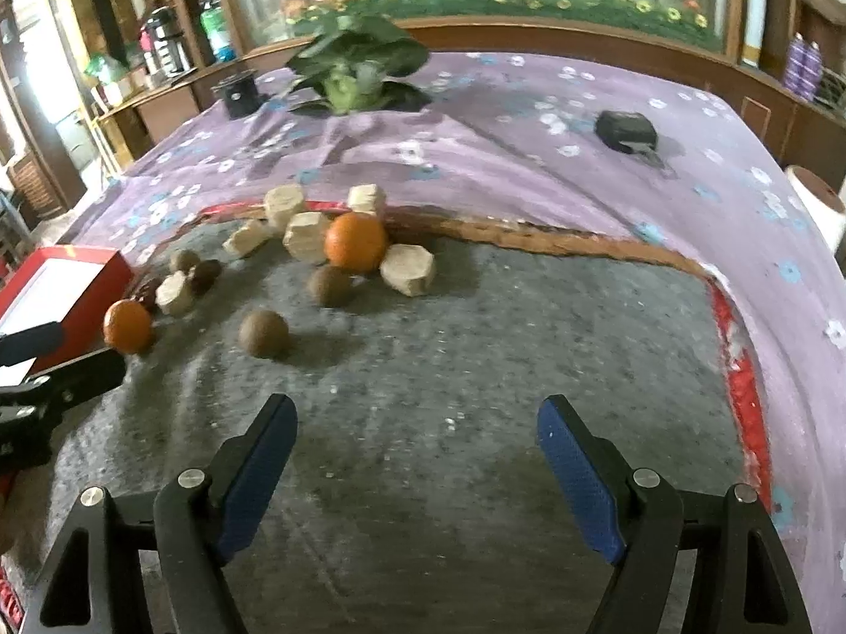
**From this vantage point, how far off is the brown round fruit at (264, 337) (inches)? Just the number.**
6.6

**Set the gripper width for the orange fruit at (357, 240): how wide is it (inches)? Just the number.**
1.3

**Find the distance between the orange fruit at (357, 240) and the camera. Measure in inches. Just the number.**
7.5

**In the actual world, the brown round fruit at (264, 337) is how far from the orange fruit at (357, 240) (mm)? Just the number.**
67

